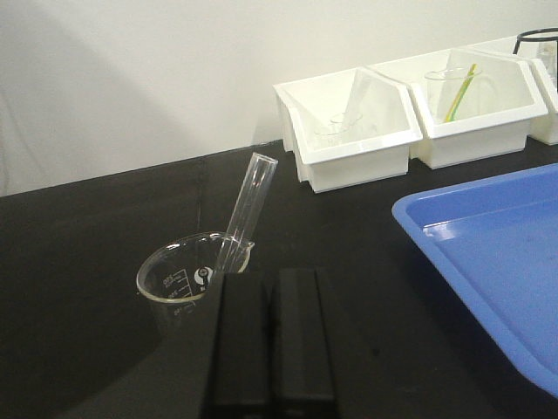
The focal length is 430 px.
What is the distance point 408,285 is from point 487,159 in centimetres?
28.4

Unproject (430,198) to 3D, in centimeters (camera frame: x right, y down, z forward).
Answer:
(16.5, 0.5, 45.0)

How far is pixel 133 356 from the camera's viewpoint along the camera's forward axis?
1.196ft

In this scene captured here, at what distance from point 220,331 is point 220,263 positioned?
0.757 ft

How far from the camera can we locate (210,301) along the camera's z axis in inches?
3.80

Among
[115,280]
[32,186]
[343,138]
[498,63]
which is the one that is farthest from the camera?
[32,186]

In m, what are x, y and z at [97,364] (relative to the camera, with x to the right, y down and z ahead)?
(-0.148, 0.145, 0.365)

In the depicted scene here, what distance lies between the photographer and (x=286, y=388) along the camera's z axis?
73 mm

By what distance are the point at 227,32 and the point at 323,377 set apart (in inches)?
28.82

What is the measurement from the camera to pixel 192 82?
2.497 feet

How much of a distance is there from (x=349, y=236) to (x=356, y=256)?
0.038 m

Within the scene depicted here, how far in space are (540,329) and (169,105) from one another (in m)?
0.650

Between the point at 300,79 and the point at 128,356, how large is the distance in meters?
0.563

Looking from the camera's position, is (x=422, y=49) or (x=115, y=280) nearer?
(x=115, y=280)

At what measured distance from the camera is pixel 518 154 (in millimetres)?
572

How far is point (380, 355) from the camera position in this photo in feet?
1.051

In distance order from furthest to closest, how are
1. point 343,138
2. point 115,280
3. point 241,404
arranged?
point 343,138 → point 115,280 → point 241,404

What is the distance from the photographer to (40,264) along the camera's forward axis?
1.781 ft

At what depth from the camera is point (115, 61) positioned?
2.411ft

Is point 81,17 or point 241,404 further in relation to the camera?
point 81,17

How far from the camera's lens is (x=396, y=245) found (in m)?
0.438

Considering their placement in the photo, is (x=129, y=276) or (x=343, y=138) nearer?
(x=129, y=276)

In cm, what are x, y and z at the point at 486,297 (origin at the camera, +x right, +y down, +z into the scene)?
(17.2, 8.4, 34.9)
